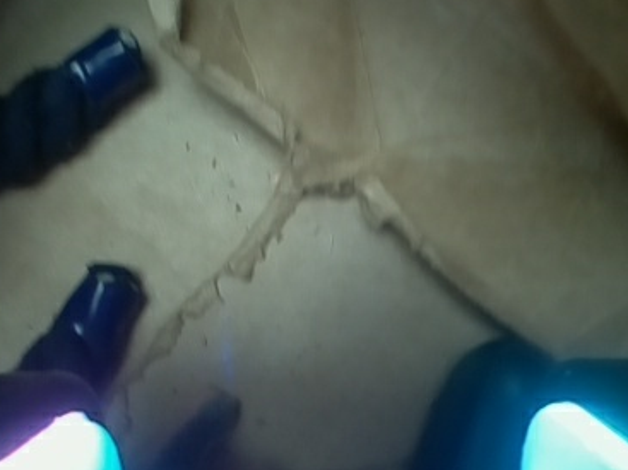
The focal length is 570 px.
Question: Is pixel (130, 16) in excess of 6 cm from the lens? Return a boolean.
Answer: True

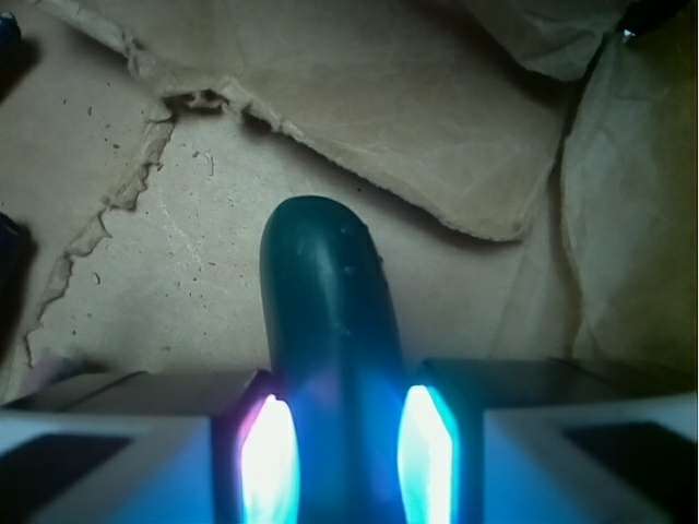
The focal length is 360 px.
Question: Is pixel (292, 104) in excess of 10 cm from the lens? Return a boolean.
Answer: False

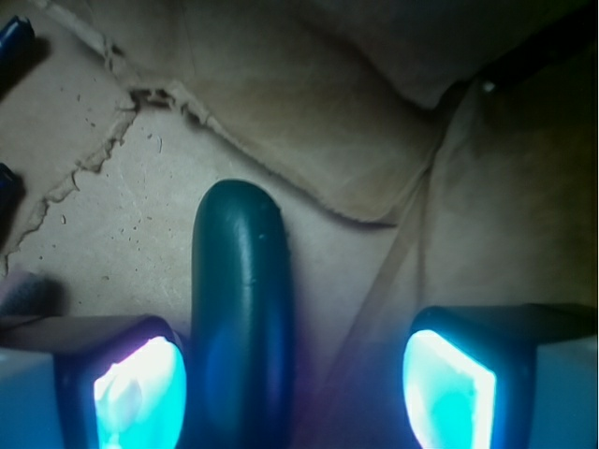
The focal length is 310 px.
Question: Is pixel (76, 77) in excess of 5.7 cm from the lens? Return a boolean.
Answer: True

